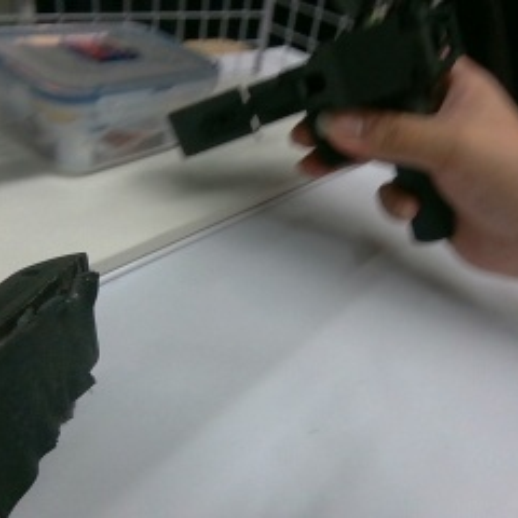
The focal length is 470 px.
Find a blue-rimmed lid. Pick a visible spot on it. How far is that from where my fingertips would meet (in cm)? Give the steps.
Where the fingertips would meet: pixel (314, 290), depth ≈ 11.4 cm
Blue-rimmed lid: pixel (80, 61), depth ≈ 25.0 cm
Ahead = object depth − fingertip depth = 25.0 − 11.4 = 13.6 cm
Right of the fingertips ≈ -11.4 cm
Down from the fingertips ≈ -11.4 cm
Total distance = √(ahead² + right² + down²) = √(13.6² + (-11.4)² + (-11.4)²) = 21.1 cm
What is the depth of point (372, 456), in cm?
18.1
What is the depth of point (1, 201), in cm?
22.5
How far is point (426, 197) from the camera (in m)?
0.24
